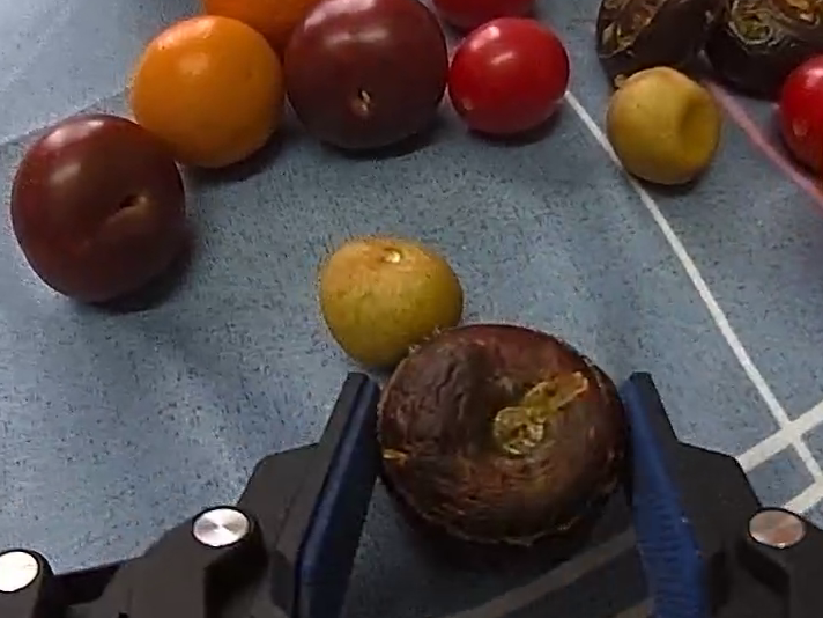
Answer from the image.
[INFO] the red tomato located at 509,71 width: 2.8 cm
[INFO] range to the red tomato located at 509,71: 15.9 cm
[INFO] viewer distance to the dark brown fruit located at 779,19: 16.8 cm
